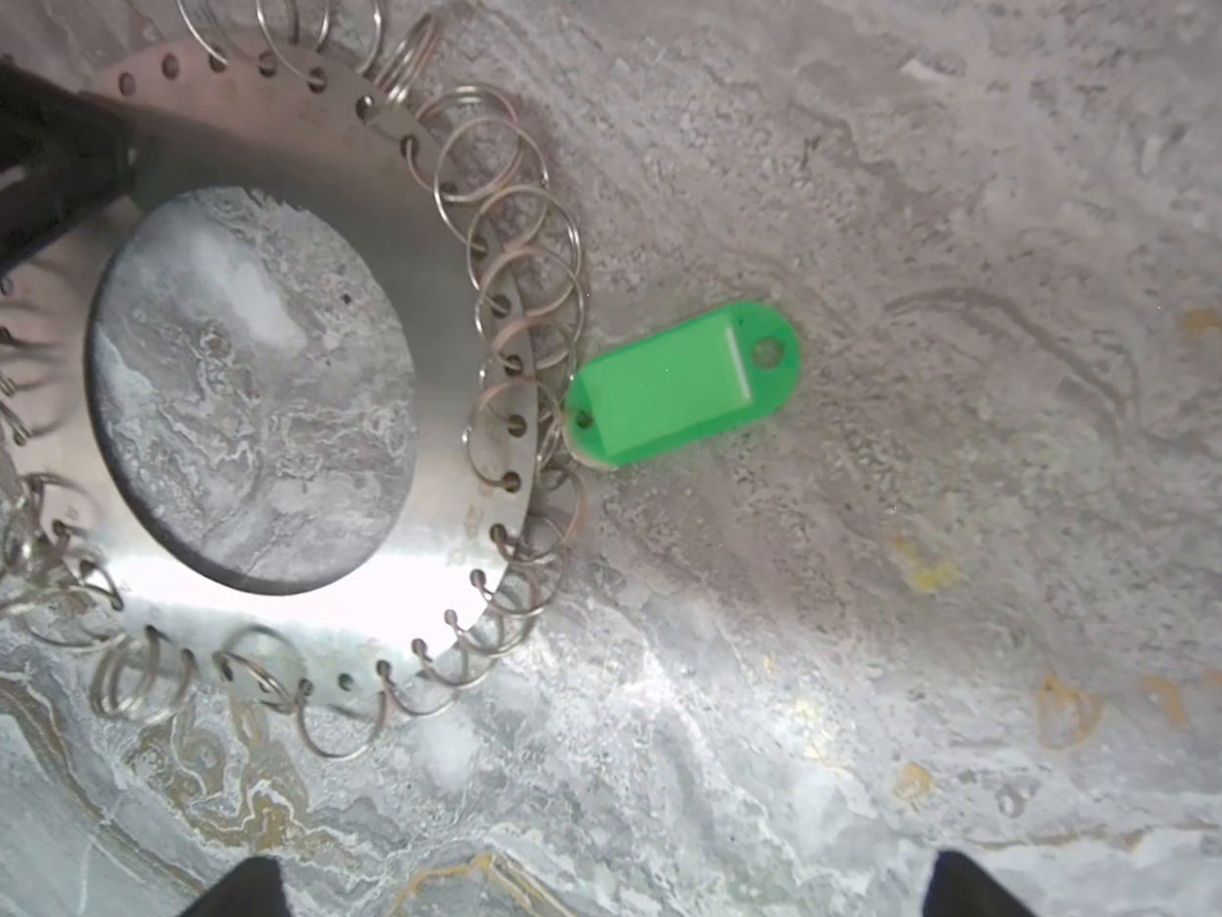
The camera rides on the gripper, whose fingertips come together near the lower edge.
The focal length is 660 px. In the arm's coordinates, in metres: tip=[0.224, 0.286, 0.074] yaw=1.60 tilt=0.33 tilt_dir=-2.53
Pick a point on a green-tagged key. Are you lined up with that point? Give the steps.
Green-tagged key: pixel (705, 376)
Where the gripper would land: (639, 694)
Error right in the picture: about 0.013 m
Error up in the picture: about 0.069 m
Picture right, in the arm's axes = (cos(yaw), sin(yaw)) = (cos(1.60), sin(1.60)) = (-0.029, 1.000)
Picture up, in the arm's axes = (-sin(yaw), cos(yaw)) = (-1.000, -0.029)
Move = error right * picture right + error up * picture up = 0.013 * (-0.029, 1.000) + 0.069 * (-1.000, -0.029) = (-0.069, 0.011) m
Target = tip + move = (0.224, 0.286) + (-0.069, 0.011) = (0.155, 0.297) m
Distance to move = sqrt((-0.069)^2 + 0.011^2) = 0.070 m
Lined up (within 0.02 m)? 0.070 >= 0.02, so no
